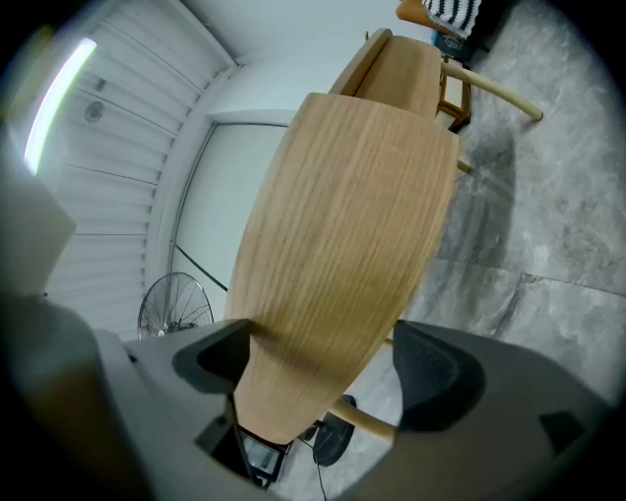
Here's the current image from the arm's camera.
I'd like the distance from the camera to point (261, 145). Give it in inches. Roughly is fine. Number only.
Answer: 50
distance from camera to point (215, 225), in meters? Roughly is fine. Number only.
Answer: 1.44
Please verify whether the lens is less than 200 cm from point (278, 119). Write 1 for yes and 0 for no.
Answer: 1
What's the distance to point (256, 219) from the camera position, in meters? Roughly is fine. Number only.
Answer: 0.08
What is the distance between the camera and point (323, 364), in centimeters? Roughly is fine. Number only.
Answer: 8
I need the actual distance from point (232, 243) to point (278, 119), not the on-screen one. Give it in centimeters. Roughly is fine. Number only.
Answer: 129
